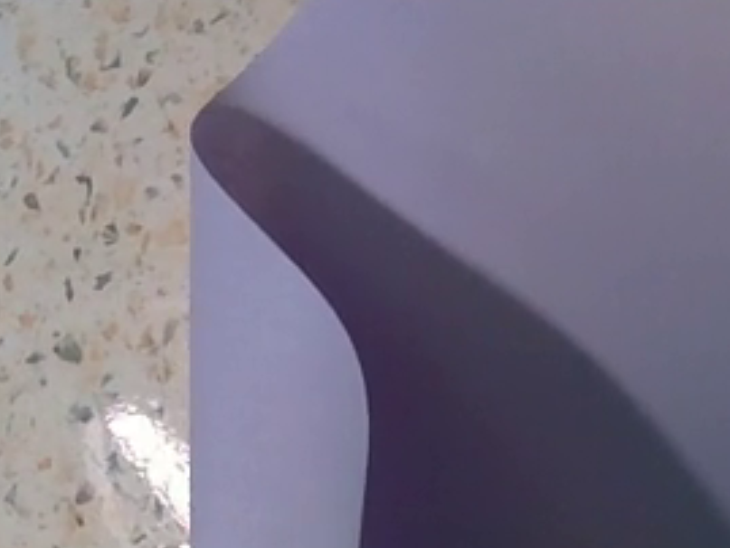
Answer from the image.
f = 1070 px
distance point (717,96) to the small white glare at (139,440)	75 mm
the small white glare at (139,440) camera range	127 mm
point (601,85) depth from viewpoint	108 mm
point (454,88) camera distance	115 mm
